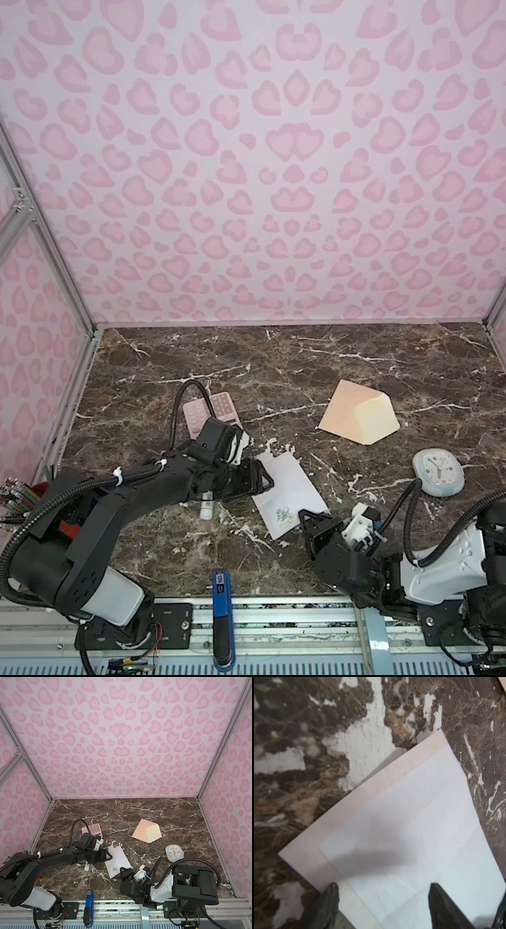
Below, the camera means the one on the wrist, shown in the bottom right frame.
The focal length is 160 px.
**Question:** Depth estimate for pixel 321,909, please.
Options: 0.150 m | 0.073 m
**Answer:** 0.073 m

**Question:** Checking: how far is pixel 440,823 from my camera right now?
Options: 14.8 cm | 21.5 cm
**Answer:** 14.8 cm

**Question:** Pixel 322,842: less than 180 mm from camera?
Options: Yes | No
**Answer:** Yes

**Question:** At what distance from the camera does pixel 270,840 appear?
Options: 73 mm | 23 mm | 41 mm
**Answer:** 73 mm

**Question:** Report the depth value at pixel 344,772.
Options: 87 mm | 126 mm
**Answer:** 87 mm

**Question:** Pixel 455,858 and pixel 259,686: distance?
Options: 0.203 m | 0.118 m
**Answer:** 0.203 m

